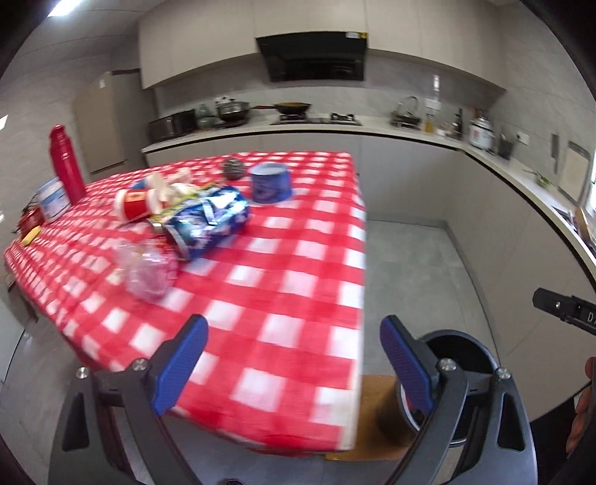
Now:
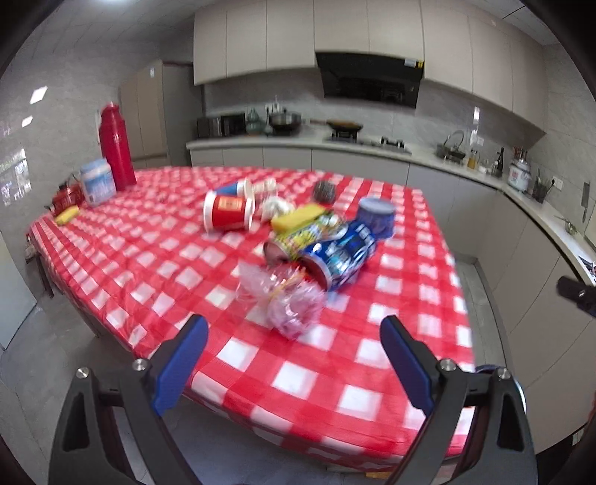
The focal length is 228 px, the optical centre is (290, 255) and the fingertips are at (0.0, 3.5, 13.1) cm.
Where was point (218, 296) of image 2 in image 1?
[116, 275]
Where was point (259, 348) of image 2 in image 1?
[131, 313]
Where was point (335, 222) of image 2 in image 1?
[206, 193]
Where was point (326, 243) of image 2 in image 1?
[184, 212]
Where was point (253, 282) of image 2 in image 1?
[123, 258]
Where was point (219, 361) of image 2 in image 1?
[102, 326]
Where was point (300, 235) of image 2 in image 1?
[172, 210]
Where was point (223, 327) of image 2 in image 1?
[112, 299]
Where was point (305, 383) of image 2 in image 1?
[152, 341]
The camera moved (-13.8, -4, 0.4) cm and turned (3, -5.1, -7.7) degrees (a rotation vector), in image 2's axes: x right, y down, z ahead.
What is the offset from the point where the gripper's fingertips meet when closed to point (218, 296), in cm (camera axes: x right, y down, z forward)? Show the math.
Same point in image 1: (116, 275)
Lens distortion: too large to triangulate
Estimated depth ~ 26.8 cm
Right of the camera ~ -8.9 cm
Down from the camera ~ 5.1 cm
From the fingertips = (right, down, depth) - fingertips = (-8.9, 5.1, 26.8) - (0.0, 3.5, 13.1) = (-8.9, 1.6, 13.7) cm
Between the fingers? no
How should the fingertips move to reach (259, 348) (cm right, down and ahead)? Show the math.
Same point in image 1: (131, 313)
Lens distortion: too large to triangulate
Estimated depth ~ 21.1 cm
Right of the camera ~ -3.1 cm
Down from the camera ~ 9.2 cm
From the fingertips = (right, down, depth) - fingertips = (-3.1, 9.2, 21.1) - (0.0, 3.5, 13.1) = (-3.1, 5.7, 8.0) cm
Between the fingers? no
